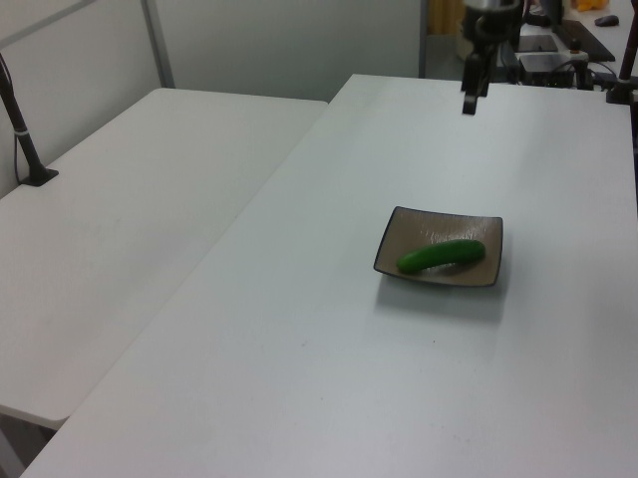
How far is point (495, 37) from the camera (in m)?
0.960
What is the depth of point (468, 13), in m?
0.966
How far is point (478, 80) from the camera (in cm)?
96.5
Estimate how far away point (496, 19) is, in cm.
94.4
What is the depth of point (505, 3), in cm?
92.6
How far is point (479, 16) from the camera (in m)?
0.949
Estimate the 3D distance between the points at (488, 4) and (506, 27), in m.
0.055
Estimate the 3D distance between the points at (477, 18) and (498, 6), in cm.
3.8
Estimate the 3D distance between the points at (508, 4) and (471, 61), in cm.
9.8
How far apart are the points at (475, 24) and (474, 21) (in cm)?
0.5
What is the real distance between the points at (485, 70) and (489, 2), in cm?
10.8
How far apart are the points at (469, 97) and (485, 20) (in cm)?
12.0
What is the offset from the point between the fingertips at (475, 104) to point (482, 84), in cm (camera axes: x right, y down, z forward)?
1.9, -4.0, 2.0
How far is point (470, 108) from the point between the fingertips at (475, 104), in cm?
5.6
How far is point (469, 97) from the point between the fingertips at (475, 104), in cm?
6.5
